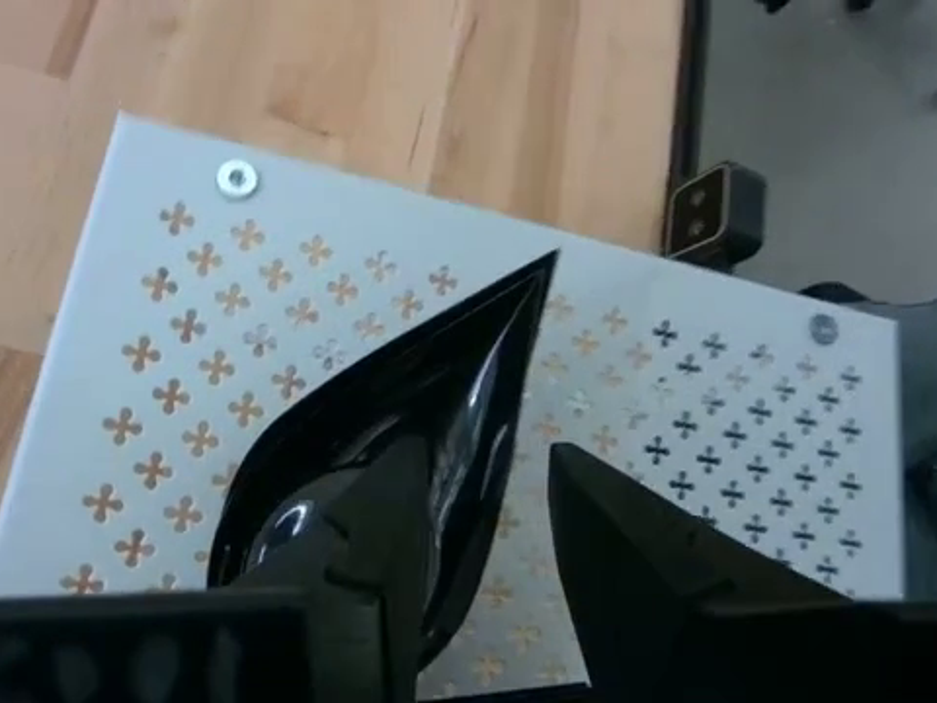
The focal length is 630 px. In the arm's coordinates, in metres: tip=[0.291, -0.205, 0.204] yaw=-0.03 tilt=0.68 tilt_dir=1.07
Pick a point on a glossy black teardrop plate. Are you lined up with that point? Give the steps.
Glossy black teardrop plate: pixel (436, 387)
Where the gripper would land if lowered vertically: (459, 473)
Error right in the image ≈ -0.004 m
Error up in the image ≈ 0.018 m
Image right, in the arm's axes = (cos(yaw), sin(yaw)) = (cos(-0.03), sin(-0.03)) = (1.000, -0.030)
Image up, in the arm's axes = (-sin(yaw), cos(yaw)) = (0.030, 1.000)
Move = error right × image right + error up × image up = -0.004 × (1.000, -0.030) + 0.018 × (0.030, 1.000) = (-0.003, 0.018) m
Target = tip + move = (0.291, -0.205) + (-0.003, 0.018) = (0.288, -0.187) m
Length of the move = √((-0.003)² + 0.018²) = 0.018 m
Lined up (within 0.02 m)? 0.018 < 0.02, so yes
